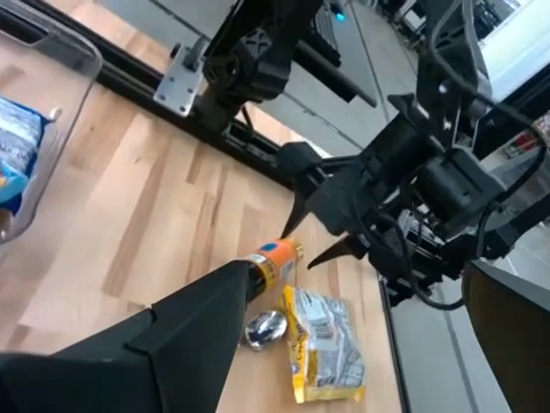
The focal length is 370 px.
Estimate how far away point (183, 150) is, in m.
0.517
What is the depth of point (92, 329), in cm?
31.5
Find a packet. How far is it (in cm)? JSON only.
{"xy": [325, 357], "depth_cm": 41.1}
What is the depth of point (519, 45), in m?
3.779
